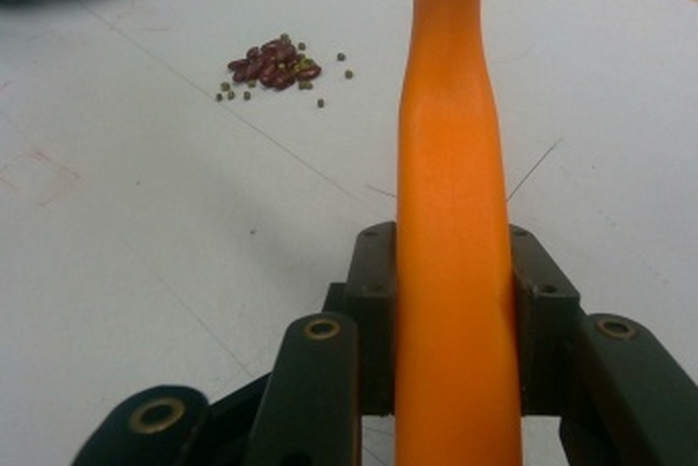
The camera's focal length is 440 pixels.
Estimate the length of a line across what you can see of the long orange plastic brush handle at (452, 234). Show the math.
Actual size ≈ 2.2 cm
Opposite edges: (400, 236), (508, 232)
Size in pixels = √((508 − 400)² + (236 − 232)²) = 108 px
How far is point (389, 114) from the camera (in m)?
0.263
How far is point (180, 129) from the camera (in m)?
0.259
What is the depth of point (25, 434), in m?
0.167
